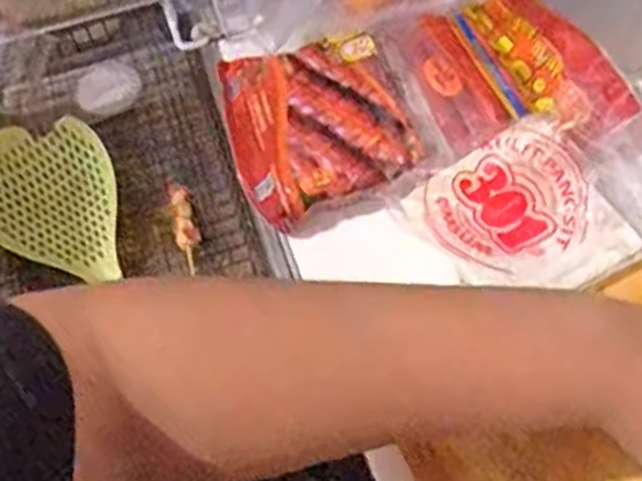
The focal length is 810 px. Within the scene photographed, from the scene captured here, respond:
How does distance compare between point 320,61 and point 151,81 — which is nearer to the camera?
point 320,61

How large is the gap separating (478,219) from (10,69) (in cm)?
57.4

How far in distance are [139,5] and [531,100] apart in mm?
514

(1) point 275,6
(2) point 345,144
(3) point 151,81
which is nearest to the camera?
(2) point 345,144

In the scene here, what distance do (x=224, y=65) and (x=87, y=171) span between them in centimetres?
27.6

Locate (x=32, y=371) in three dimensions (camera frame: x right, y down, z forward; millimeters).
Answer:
(-88, 40, 251)

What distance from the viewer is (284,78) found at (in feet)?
1.718

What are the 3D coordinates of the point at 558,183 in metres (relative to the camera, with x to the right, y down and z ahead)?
(0.133, -0.032, 0.449)

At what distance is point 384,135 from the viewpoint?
49.6 cm

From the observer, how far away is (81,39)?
0.858 meters

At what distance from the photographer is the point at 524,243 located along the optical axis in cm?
45.4

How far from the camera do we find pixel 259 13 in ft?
1.841

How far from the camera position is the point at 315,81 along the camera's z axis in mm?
521

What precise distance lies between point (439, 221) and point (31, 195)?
0.460 metres

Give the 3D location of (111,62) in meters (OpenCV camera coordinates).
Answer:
(-0.229, -0.195, 0.885)

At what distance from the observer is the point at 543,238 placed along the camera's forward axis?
1.487 ft

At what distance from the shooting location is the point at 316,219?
49.6cm

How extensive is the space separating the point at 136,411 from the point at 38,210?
0.551m

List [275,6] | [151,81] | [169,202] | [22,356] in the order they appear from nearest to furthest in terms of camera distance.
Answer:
1. [22,356]
2. [275,6]
3. [169,202]
4. [151,81]

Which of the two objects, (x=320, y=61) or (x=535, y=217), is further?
(x=320, y=61)

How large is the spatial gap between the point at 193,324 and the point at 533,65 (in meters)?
0.342

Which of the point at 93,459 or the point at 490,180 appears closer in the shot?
the point at 93,459

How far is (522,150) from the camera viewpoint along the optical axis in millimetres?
450
